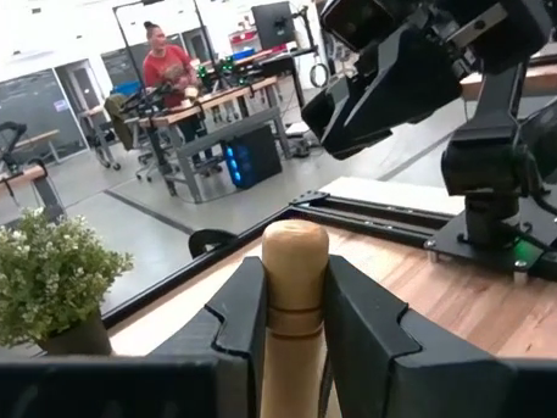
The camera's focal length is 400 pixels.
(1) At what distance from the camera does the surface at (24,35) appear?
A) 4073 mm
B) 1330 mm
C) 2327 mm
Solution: A)
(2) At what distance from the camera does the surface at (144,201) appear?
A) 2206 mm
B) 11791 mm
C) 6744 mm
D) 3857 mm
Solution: D)
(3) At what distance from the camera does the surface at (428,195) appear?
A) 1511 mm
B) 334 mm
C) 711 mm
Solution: C)
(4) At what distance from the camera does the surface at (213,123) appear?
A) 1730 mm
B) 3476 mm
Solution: B)
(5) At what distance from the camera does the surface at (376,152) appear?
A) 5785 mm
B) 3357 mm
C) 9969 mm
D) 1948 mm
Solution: B)
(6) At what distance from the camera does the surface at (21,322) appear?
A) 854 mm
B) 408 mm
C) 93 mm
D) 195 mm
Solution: B)
